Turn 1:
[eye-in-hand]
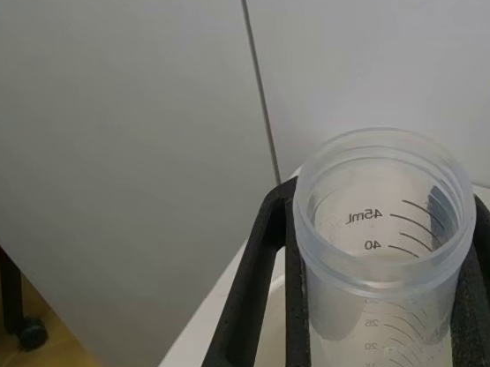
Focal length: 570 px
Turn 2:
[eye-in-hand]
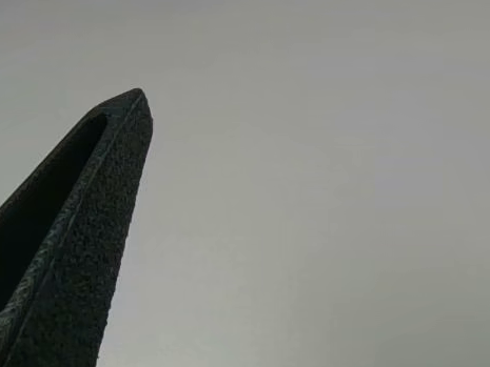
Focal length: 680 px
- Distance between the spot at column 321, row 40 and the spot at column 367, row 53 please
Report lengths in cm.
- 3.0 centimetres
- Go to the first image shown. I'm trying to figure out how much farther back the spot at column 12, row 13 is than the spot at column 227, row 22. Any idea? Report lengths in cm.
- 9.6 centimetres
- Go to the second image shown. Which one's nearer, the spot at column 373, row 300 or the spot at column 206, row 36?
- the spot at column 373, row 300
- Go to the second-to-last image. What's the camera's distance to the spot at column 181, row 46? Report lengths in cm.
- 35.1 centimetres
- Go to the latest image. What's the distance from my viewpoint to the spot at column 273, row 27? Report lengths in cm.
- 39.5 centimetres
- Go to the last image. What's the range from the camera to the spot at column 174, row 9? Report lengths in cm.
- 42.5 centimetres
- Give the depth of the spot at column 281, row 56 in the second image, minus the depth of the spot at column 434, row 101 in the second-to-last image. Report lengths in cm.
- 9.1 centimetres
